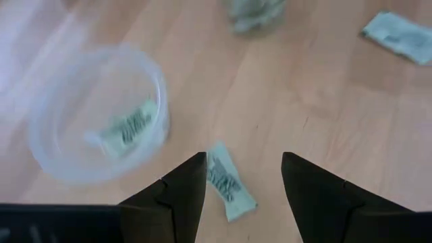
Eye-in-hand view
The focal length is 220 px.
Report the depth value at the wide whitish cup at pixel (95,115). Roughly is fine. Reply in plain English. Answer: Roughly 214 mm from the viewpoint.
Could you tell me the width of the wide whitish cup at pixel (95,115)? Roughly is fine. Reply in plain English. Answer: roughly 104 mm
